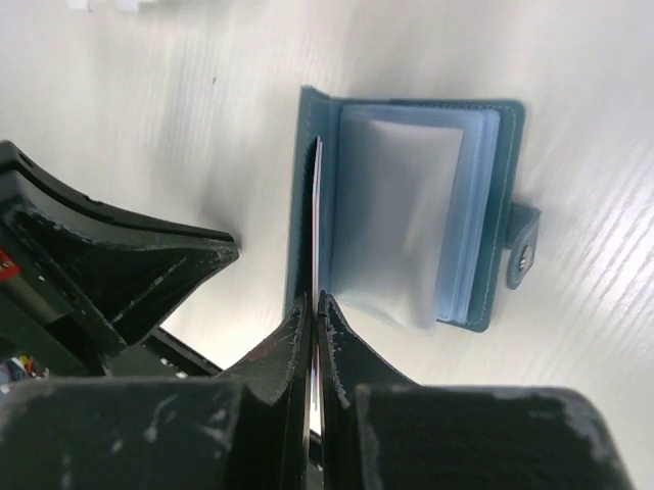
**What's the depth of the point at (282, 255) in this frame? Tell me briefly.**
Around 0.234 m.

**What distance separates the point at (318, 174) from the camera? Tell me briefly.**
Around 0.137 m.

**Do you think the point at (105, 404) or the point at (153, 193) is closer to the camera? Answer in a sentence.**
It looks like the point at (105, 404) is nearer.

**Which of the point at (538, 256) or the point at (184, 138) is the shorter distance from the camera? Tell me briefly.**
Closer: the point at (538, 256)

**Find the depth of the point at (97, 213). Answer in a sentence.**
It's 0.183 m away.

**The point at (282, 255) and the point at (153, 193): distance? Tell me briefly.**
Roughly 0.105 m in a straight line.

